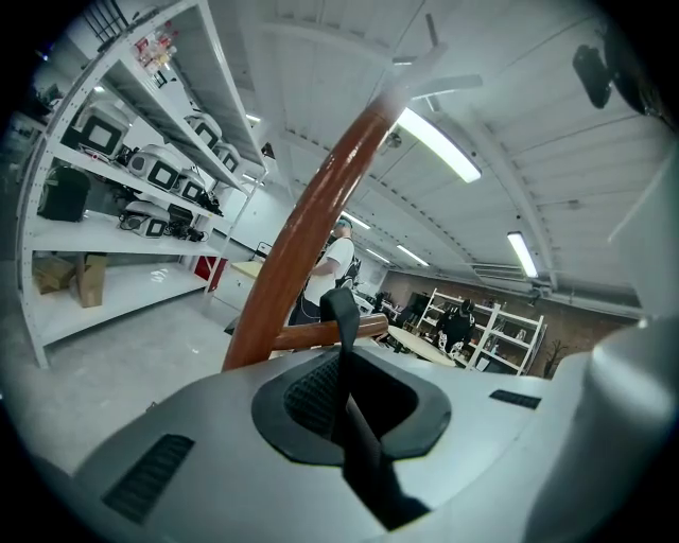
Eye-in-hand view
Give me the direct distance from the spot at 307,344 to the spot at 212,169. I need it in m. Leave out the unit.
1.888
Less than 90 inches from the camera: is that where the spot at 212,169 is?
Yes
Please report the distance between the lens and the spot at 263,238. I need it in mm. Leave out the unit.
4542
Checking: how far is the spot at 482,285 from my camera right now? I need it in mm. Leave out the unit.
3504
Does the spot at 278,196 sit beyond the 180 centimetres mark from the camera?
Yes
